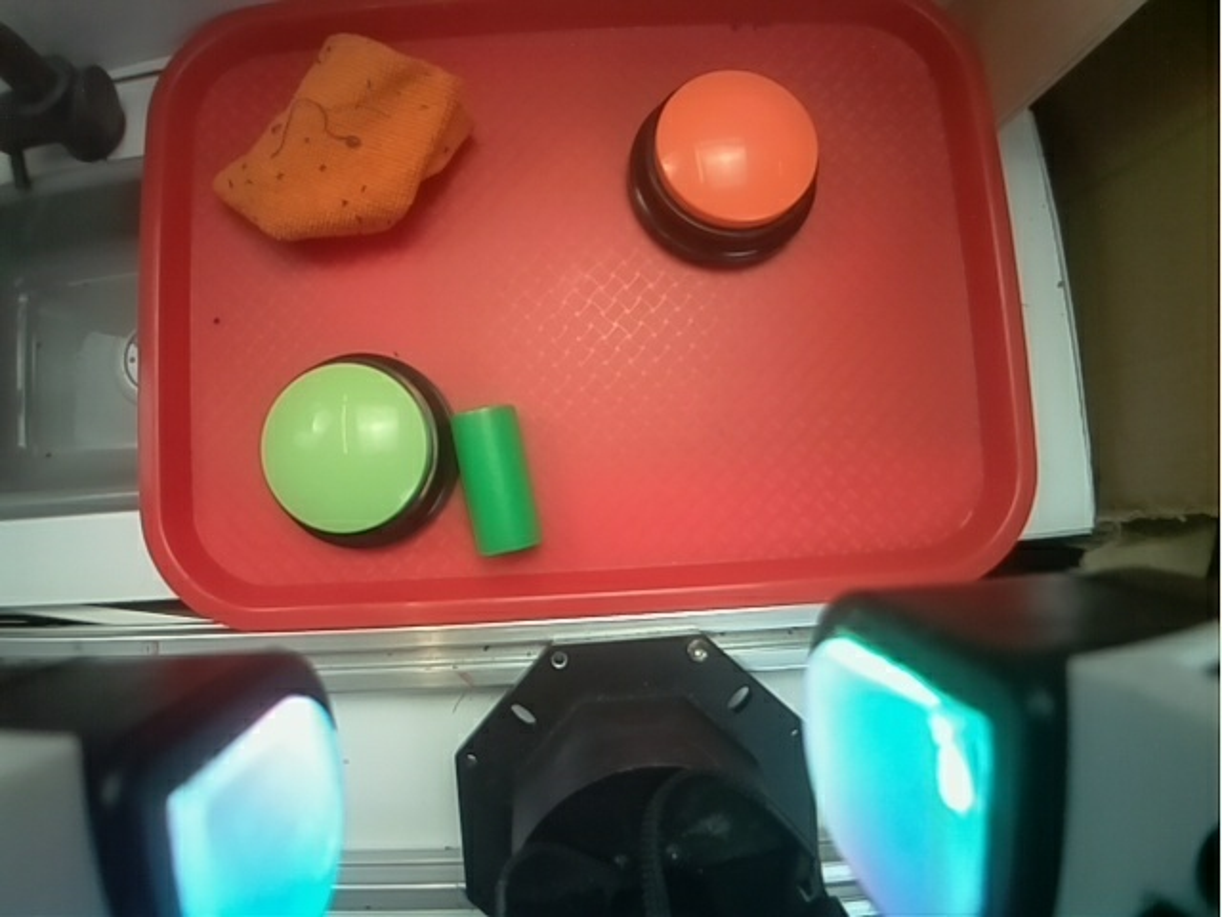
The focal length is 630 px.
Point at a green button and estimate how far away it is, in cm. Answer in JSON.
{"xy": [346, 430], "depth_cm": 25.1}
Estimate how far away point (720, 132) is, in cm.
25.8
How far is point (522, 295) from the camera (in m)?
0.29
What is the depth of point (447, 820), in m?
0.28
